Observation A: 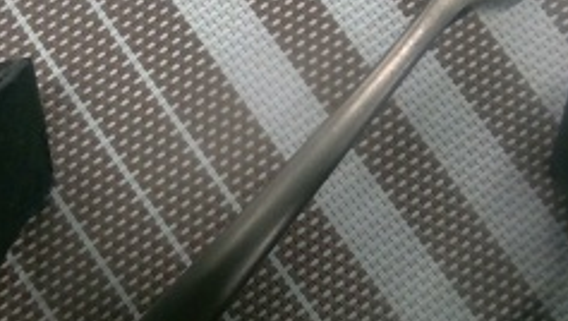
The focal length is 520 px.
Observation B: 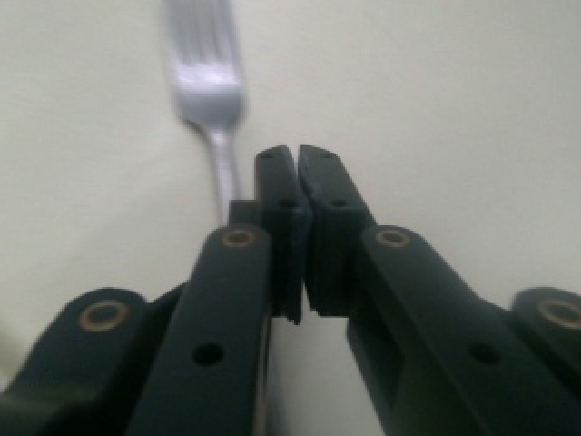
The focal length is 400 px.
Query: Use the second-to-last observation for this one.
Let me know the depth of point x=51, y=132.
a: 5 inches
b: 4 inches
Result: b
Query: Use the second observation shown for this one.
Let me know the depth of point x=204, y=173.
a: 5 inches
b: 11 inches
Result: a
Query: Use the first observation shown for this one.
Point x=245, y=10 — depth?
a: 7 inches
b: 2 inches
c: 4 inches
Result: c
